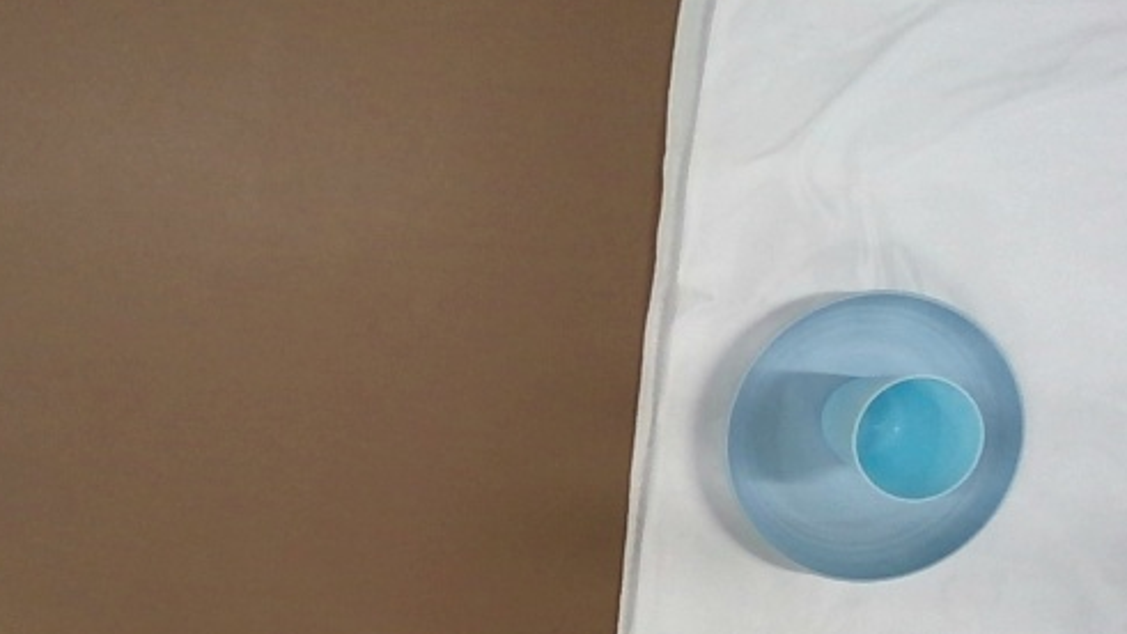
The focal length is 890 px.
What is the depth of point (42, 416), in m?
0.634
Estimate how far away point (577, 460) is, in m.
0.625
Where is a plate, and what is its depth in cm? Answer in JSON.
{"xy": [786, 485], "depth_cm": 61.4}
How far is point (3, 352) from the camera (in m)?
0.628
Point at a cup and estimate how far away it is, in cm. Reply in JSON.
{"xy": [914, 435], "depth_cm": 57.1}
